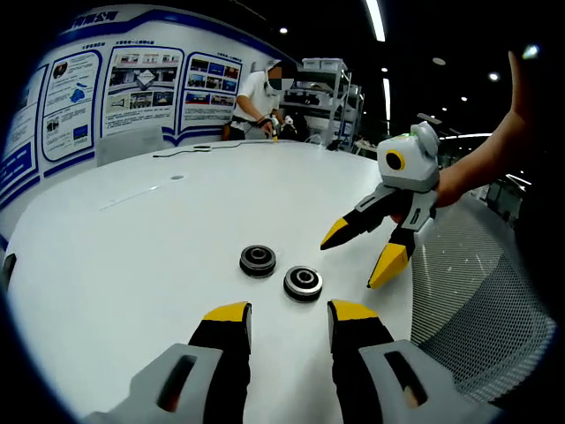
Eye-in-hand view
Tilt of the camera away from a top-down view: 63°
